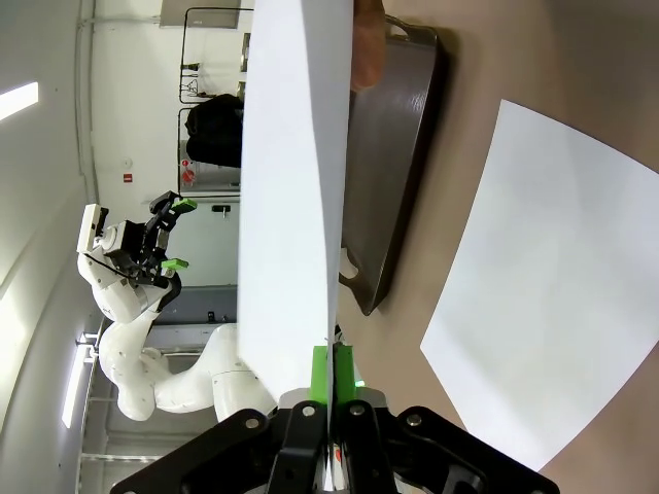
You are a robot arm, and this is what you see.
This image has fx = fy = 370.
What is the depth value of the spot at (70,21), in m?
It's roughly 2.360 m from the lens.

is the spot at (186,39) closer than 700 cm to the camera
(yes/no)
Yes

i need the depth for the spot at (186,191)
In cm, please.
It's about 403.2 cm away.

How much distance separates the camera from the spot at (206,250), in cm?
444.5 cm or so.

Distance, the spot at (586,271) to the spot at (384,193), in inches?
It's about 12.9 in.

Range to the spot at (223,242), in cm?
It's 442.1 cm away.

